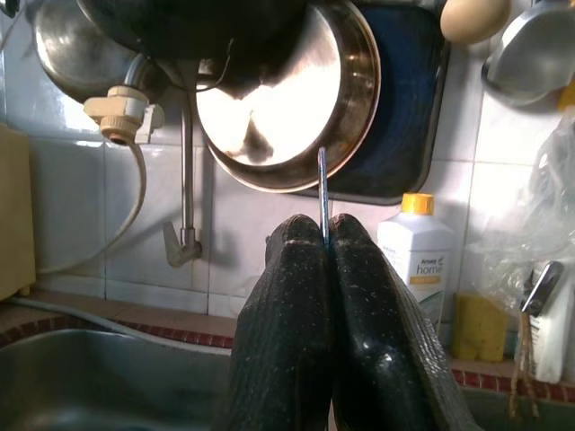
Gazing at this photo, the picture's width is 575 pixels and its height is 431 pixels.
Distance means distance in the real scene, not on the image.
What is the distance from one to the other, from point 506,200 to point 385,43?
267 mm

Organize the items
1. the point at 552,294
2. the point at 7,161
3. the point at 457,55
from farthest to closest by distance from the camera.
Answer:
1. the point at 7,161
2. the point at 457,55
3. the point at 552,294

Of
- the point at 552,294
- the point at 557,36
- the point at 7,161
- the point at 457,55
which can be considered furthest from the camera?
the point at 7,161

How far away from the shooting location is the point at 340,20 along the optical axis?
1.389 ft

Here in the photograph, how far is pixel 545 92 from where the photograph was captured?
1.419 feet

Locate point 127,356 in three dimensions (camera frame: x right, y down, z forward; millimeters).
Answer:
(-236, 210, 526)

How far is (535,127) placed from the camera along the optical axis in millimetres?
482

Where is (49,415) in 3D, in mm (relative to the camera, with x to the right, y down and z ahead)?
(-343, 292, 519)

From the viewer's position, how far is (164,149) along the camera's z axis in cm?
57.8

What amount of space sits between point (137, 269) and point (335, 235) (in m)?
0.59

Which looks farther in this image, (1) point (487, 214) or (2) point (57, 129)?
(2) point (57, 129)

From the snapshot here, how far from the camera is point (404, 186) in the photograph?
481 mm

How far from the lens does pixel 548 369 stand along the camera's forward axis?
0.45 metres

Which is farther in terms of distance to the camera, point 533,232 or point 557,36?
point 533,232

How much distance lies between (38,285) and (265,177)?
1.539 feet

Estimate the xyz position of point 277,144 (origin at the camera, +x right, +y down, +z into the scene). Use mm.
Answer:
(-14, -87, 464)

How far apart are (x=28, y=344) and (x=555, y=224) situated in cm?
70.7

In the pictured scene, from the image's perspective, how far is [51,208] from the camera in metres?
0.62

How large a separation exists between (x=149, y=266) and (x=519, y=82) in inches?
23.28

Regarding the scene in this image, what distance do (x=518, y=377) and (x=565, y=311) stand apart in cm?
10.3

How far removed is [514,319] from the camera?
492 mm

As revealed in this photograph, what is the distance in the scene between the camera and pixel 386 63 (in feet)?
1.48

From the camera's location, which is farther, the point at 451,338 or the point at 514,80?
the point at 451,338
